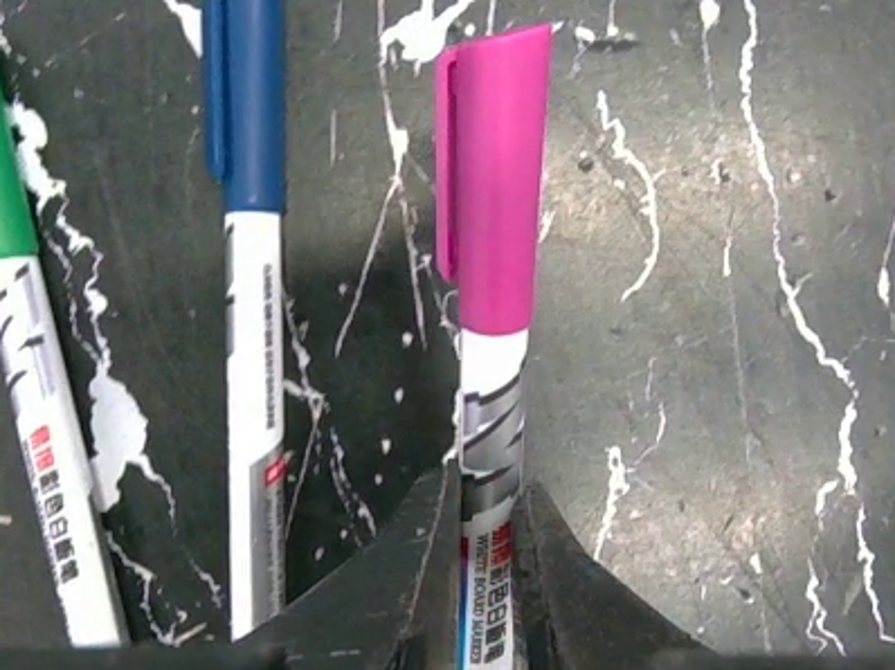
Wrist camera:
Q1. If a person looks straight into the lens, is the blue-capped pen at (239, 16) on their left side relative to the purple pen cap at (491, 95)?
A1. no

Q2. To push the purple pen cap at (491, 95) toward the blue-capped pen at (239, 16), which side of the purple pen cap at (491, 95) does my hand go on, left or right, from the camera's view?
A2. right

